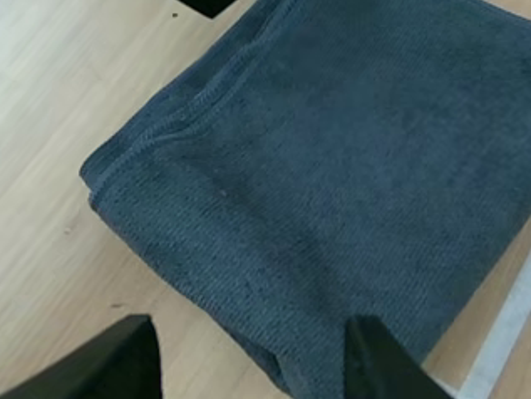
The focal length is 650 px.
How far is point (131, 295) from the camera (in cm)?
30.7
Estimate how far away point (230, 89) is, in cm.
33.3
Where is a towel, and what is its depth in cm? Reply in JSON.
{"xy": [350, 156], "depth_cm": 31.5}
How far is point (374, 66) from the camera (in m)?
0.34
